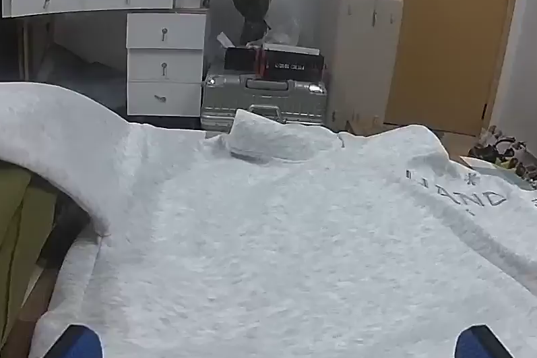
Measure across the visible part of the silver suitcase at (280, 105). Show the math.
Actual size ≈ 44.1 cm
Edge pixels: (202, 101), (325, 108)
Apparent size = √((325 - 202)² + (108 - 101)²) = 123 px
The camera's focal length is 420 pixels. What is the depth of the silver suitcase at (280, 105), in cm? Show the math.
Depth = focal length × actual size / apparent size = 420 × 44.1 / 123 = 150.6 cm
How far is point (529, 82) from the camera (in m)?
1.957
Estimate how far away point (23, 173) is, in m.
0.201
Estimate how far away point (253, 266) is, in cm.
30.7
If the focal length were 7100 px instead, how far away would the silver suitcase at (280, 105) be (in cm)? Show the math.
Depth = focal length × actual size / apparent size = 7100 × 44.1 / 123 = 2545.6 cm
